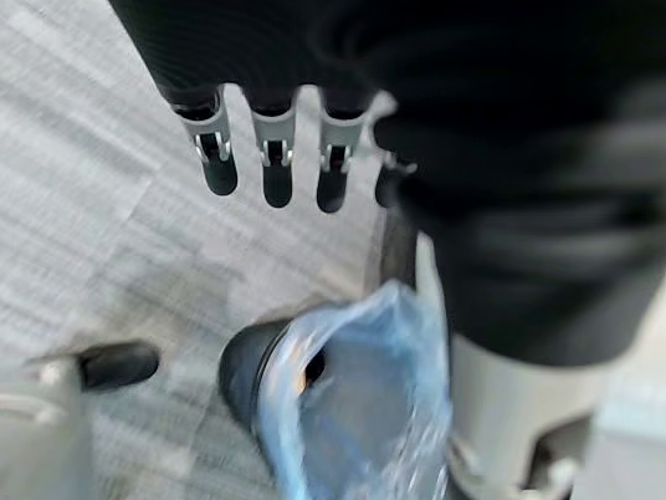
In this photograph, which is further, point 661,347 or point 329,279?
point 329,279

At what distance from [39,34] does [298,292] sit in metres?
0.537

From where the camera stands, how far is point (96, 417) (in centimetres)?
52.9

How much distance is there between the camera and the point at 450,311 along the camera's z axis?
6.9 centimetres

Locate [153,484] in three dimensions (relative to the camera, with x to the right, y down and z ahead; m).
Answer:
(-0.255, 0.334, 0.549)

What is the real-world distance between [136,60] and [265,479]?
68.9cm

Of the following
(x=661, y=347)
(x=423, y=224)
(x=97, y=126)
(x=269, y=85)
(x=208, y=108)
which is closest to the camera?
(x=423, y=224)

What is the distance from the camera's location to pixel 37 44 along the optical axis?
56.0 cm

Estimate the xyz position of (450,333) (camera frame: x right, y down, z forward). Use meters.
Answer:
(0.022, 0.016, 0.072)

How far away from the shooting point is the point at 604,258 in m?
0.052

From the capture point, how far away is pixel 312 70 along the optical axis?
0.079 metres

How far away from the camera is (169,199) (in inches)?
23.88

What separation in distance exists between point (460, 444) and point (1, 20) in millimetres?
763

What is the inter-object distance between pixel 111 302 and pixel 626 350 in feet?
2.020

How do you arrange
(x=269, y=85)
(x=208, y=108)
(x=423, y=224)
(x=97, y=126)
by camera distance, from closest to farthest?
(x=423, y=224)
(x=269, y=85)
(x=208, y=108)
(x=97, y=126)

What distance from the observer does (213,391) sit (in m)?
0.598

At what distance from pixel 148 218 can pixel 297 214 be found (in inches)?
9.42

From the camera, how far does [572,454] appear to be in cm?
6.7

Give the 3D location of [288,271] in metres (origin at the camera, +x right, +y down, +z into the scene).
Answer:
(-0.077, 0.038, 0.673)

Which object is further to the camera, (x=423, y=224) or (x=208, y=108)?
(x=208, y=108)

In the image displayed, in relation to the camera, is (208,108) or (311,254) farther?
(311,254)

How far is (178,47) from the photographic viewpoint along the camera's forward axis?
7.7 centimetres

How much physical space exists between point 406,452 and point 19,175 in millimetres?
616
